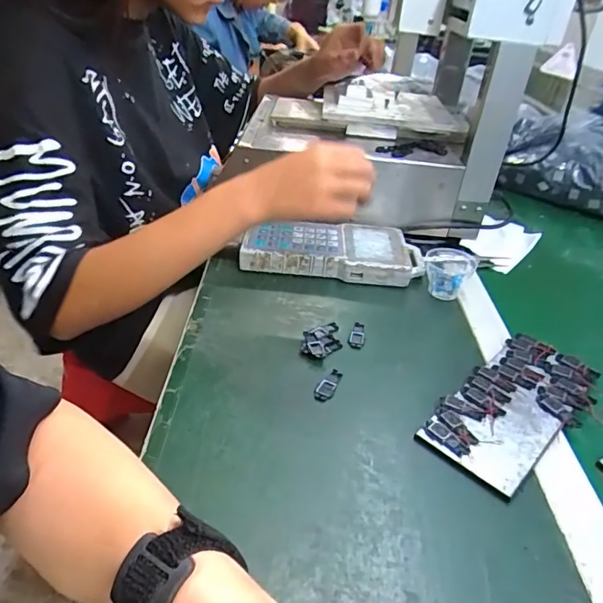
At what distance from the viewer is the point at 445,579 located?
1.015 ft

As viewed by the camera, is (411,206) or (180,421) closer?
(180,421)

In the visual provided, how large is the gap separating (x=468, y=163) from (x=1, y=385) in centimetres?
54.1

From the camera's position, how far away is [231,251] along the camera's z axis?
0.60 metres

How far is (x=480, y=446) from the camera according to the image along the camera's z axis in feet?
1.26

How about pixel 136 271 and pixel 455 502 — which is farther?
pixel 136 271

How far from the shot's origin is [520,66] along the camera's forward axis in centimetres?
55.9

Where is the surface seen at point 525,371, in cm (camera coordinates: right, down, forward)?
(21.1, 6.6, 46.3)

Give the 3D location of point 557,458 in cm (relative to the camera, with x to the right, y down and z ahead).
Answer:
(20.3, 12.5, 39.0)

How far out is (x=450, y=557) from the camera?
0.32 meters

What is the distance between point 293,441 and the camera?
1.267ft

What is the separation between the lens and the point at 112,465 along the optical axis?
28.5 centimetres

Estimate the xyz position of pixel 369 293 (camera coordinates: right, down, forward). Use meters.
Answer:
(0.079, -0.010, 0.571)

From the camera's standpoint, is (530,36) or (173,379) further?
(530,36)

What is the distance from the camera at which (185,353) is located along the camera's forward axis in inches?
18.14

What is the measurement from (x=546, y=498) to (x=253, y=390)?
240mm

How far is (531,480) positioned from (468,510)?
0.06m

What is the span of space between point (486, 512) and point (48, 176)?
51.7cm

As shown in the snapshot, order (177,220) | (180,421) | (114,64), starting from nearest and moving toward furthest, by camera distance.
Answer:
(180,421) → (177,220) → (114,64)

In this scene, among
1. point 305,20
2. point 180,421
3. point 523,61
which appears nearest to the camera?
point 180,421

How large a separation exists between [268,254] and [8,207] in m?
0.28

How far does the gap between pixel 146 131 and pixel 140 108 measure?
1.26 inches

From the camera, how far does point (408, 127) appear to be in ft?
2.13
